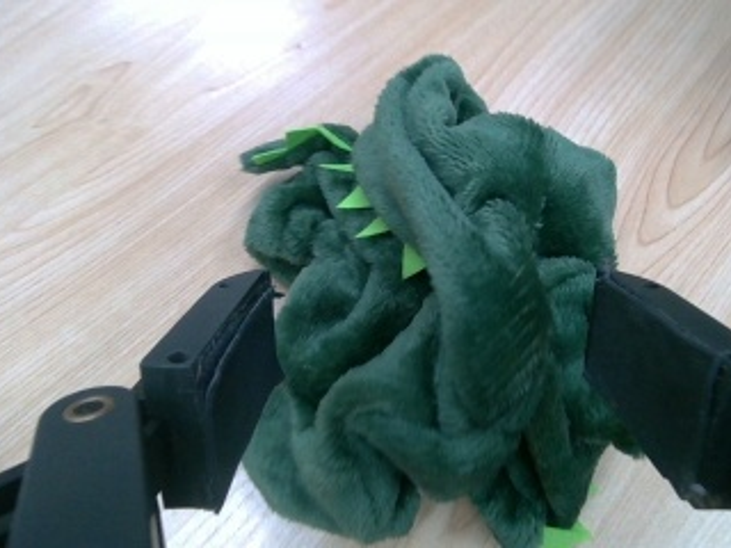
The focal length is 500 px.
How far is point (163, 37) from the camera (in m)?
0.283
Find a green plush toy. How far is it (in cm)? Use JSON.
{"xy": [430, 236], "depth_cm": 12.2}
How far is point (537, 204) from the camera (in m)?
0.137
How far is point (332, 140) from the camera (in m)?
0.206
